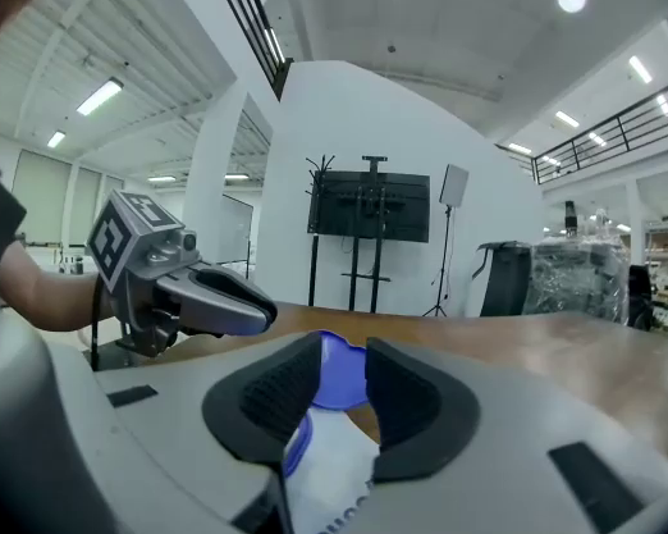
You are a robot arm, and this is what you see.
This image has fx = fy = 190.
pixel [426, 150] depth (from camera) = 6.3 feet.
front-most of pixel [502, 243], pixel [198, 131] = Pixel [502, 243].
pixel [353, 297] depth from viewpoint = 5.7 feet.
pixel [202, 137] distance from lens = 3.9 feet.
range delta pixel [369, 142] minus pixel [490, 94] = -3.4 feet.
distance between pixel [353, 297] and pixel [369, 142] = 5.7 feet.
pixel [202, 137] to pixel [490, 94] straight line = 21.3 feet.
